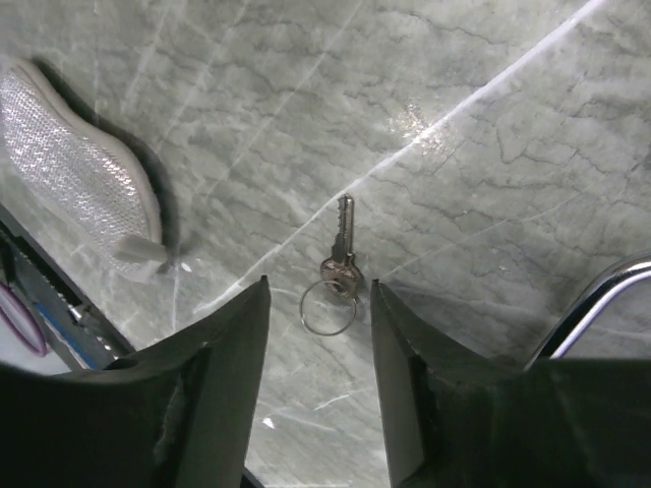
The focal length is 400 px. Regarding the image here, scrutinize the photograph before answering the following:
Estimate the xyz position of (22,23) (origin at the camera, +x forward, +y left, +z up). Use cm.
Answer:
(22.6, 17.7, 12.4)

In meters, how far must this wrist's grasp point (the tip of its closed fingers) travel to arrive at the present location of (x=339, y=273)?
0.016

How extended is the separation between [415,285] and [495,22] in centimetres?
8.4

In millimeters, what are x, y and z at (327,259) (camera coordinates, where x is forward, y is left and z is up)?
(163, 2, -7)

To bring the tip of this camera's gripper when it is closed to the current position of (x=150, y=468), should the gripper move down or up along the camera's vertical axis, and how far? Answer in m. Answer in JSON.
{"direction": "down", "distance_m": 0.017}

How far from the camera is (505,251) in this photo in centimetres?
12.1

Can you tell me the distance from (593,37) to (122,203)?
8.15 inches

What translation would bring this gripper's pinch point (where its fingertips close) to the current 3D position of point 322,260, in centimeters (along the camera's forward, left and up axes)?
(1.6, -0.1, 1.1)

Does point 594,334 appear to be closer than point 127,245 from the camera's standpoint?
Yes

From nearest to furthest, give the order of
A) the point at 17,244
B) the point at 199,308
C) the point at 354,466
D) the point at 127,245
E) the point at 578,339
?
the point at 578,339 → the point at 127,245 → the point at 354,466 → the point at 199,308 → the point at 17,244

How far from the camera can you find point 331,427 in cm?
20.8

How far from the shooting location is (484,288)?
0.129 m

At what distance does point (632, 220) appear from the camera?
0.100 meters

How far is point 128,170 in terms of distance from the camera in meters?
0.195

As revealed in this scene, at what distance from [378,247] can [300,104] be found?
0.192 feet

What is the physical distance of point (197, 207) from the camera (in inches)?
7.86

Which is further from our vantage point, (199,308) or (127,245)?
(199,308)

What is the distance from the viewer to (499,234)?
0.120 metres

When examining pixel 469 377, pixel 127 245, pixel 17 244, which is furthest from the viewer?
pixel 17 244

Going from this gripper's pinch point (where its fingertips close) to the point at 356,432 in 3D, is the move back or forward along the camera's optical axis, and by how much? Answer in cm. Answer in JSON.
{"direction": "forward", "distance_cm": 4.8}

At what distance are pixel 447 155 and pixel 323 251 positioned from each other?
6.5 cm

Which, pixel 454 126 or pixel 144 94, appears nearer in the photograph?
pixel 454 126

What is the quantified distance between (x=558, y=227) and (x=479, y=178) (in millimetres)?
25

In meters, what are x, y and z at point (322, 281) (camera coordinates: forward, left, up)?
(0.169, 0.004, -0.017)

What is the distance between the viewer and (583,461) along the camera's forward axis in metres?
0.029

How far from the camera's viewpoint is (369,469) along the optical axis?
0.667 ft
